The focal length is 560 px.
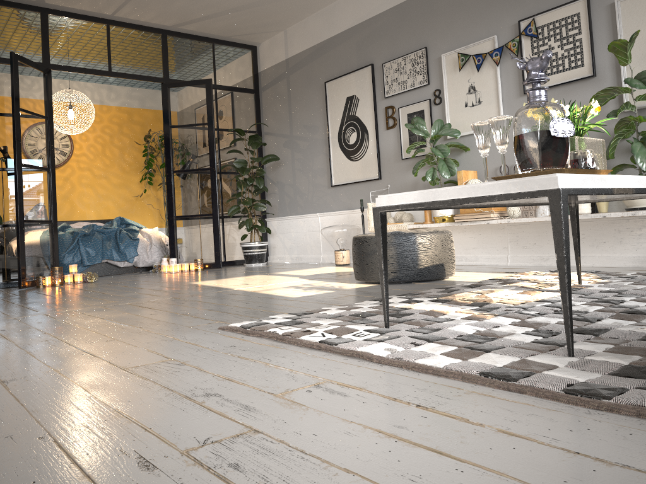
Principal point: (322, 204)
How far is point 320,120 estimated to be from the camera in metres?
6.67

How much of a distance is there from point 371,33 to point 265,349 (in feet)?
15.5

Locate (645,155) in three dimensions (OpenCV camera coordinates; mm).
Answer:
(2033, -306, 3517)

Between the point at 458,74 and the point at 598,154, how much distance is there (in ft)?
10.0

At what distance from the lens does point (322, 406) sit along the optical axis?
49.4 inches

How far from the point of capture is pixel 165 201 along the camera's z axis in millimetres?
9143

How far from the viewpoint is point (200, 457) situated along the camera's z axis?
1005 mm

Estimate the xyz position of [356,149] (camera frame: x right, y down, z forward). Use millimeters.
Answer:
(371, -604, 6139)

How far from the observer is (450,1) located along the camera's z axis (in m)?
5.13

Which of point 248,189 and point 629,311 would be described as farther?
point 248,189

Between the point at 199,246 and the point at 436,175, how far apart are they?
308cm

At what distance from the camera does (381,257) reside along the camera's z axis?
2.03m

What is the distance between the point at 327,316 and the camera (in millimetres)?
2384

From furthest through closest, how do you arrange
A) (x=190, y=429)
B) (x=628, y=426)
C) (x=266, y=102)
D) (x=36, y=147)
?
1. (x=266, y=102)
2. (x=36, y=147)
3. (x=190, y=429)
4. (x=628, y=426)

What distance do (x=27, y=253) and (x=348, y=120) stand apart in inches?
140

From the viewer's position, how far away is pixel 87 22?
6.36 metres

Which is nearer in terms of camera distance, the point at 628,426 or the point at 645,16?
the point at 628,426

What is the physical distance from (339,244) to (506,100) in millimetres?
2246

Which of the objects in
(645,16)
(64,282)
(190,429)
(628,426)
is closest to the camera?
(628,426)

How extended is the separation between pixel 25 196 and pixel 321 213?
10.3ft

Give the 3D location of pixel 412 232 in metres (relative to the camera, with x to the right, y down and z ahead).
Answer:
(0.60, 0.19, 3.72)

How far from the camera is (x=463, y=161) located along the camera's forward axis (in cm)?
505

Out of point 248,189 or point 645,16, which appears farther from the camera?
point 248,189
